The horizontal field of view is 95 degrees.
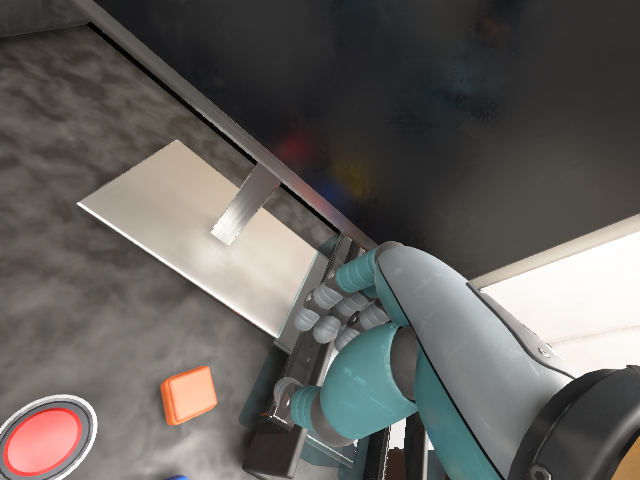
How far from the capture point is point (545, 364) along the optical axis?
0.072 metres

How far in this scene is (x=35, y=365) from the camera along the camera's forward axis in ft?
1.057

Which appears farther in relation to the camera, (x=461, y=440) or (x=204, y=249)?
(x=204, y=249)

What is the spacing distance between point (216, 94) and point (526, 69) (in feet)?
0.927

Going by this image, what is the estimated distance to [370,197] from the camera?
33.7cm

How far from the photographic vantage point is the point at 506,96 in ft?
0.774

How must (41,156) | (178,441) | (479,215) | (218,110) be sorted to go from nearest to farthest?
(479,215), (218,110), (178,441), (41,156)

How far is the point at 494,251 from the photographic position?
0.333 m

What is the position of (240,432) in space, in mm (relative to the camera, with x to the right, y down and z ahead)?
(-110, 267, 408)

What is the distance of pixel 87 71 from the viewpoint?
52.9cm

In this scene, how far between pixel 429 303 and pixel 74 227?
48.7cm

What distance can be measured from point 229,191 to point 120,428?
39.4 cm

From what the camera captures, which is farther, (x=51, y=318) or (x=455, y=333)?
(x=51, y=318)

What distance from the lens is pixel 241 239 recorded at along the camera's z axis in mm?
538

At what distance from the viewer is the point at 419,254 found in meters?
0.123

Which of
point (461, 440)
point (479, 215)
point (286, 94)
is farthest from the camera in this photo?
point (479, 215)

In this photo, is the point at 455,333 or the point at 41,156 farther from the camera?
the point at 41,156

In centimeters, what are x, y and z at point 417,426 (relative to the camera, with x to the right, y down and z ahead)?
(14.9, 28.4, 44.8)

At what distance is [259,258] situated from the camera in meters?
0.542

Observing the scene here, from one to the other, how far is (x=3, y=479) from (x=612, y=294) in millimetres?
2818

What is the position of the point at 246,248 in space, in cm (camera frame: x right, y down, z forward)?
(-13.4, 1.5, 53.5)

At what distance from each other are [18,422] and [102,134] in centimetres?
41.9

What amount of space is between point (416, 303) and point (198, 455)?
1.353 ft
